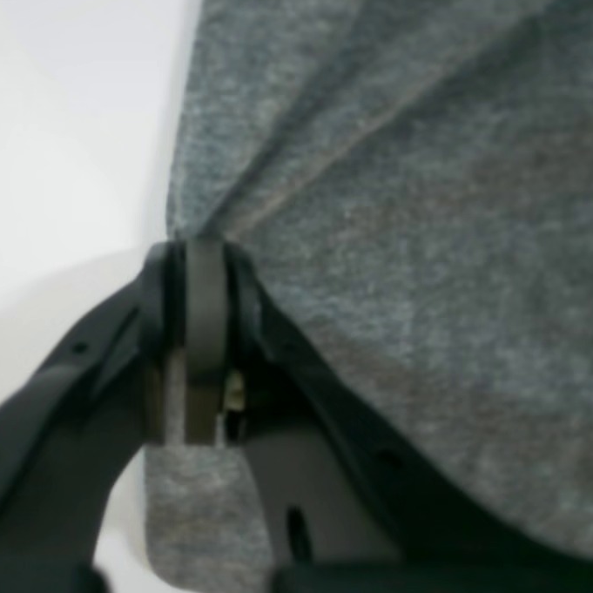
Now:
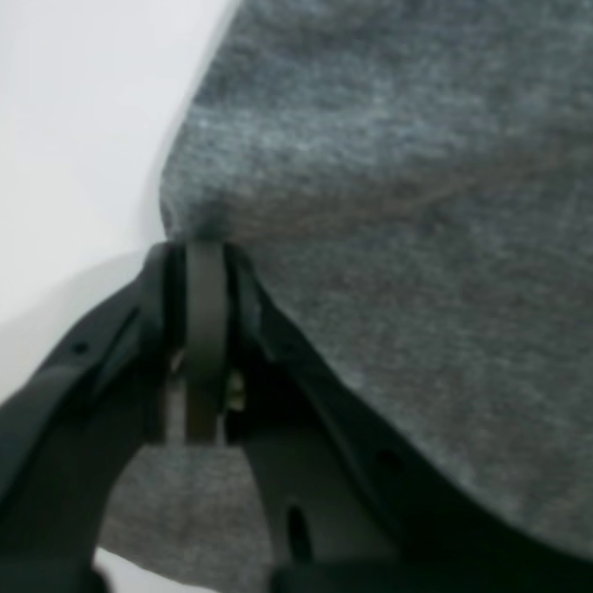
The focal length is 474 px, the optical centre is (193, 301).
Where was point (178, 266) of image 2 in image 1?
on the gripper
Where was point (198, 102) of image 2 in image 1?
moved
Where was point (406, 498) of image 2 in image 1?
on the gripper
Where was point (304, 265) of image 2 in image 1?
moved
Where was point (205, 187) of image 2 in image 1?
moved
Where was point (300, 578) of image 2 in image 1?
on the gripper
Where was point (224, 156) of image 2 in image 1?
moved
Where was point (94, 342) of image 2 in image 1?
on the gripper
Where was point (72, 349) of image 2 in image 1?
on the gripper
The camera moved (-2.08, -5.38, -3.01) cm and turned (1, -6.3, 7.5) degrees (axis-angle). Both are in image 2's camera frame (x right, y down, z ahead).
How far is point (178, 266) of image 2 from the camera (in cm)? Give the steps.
Match in image 1: it moves with the camera, so can't triangulate
Depth ≈ 9.7 cm
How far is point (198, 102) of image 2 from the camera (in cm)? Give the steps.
Match in image 1: it moved, so can't triangulate
Depth ≈ 10.5 cm
